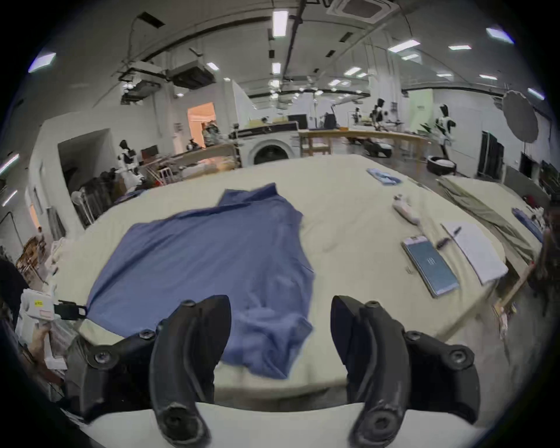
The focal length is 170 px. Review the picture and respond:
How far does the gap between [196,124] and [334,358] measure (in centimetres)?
740.3

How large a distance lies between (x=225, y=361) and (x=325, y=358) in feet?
0.437

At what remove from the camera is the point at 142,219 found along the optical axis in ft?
1.948

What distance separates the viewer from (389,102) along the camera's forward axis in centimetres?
410.2

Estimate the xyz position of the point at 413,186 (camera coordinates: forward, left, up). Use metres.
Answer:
(0.551, -0.574, 0.160)

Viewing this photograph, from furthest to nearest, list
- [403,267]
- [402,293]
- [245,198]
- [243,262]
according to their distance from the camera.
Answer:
[245,198]
[243,262]
[403,267]
[402,293]

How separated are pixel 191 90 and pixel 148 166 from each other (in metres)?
3.576

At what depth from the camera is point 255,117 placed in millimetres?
6862

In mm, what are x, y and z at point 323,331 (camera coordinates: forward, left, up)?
(195, -60, -150)

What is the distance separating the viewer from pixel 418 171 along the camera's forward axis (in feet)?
5.807

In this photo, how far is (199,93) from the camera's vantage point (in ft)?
14.893

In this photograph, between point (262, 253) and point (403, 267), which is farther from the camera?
point (262, 253)

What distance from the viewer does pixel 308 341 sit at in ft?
0.612

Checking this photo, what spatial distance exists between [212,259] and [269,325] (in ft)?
0.692

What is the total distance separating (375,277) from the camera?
25.1cm

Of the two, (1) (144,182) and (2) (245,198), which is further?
(1) (144,182)

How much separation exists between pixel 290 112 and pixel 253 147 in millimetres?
7223

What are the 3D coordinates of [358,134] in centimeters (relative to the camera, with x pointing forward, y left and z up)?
(143.7, -81.6, 92.6)

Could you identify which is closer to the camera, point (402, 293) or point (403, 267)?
point (402, 293)

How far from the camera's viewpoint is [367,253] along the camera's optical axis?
0.986 feet

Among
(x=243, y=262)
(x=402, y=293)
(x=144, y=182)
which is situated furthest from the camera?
(x=144, y=182)

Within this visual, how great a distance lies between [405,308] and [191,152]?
2.033 m

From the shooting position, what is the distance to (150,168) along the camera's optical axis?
3696mm
